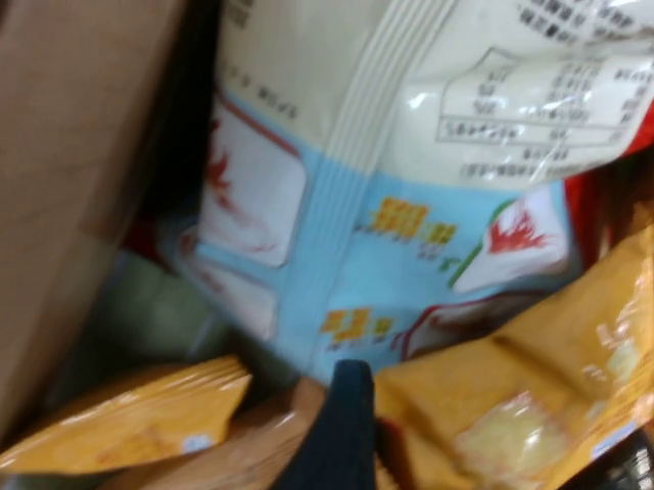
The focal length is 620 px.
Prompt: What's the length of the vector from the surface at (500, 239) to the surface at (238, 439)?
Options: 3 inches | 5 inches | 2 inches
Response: 5 inches

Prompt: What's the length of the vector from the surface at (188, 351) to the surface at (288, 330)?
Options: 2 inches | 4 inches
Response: 4 inches

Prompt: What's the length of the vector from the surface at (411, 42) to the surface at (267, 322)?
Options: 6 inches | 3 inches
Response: 3 inches

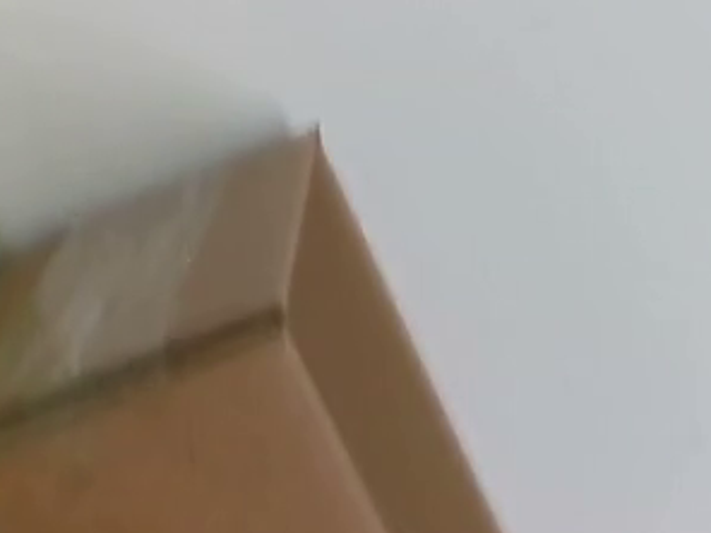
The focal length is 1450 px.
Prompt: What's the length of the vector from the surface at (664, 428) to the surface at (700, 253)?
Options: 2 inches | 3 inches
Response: 3 inches

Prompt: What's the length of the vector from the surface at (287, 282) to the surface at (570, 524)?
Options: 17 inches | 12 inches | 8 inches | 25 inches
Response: 12 inches

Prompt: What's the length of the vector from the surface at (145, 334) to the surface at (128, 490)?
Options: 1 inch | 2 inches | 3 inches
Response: 2 inches

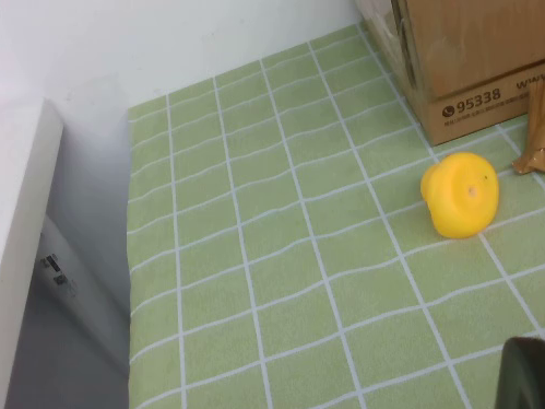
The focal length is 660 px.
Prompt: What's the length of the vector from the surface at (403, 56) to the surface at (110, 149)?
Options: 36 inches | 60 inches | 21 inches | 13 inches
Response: 13 inches

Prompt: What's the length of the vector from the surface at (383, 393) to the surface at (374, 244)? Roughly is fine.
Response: 4 inches.

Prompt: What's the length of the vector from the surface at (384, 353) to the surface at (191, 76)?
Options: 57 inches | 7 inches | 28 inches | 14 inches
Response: 14 inches

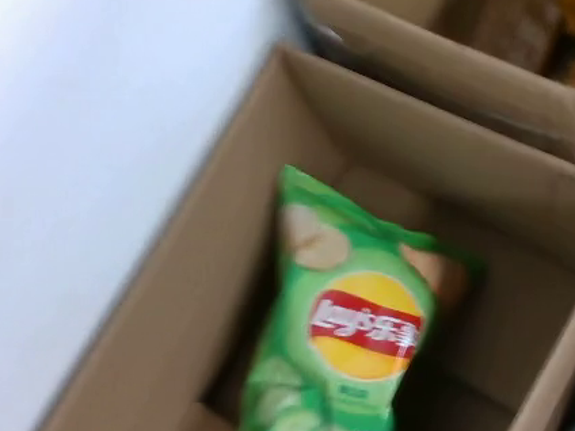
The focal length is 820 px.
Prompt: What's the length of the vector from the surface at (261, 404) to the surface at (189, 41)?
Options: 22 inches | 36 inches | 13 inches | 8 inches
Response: 8 inches

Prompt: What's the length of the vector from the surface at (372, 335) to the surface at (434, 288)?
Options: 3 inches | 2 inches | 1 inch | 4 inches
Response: 2 inches

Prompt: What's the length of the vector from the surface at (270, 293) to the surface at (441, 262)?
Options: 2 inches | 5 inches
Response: 5 inches

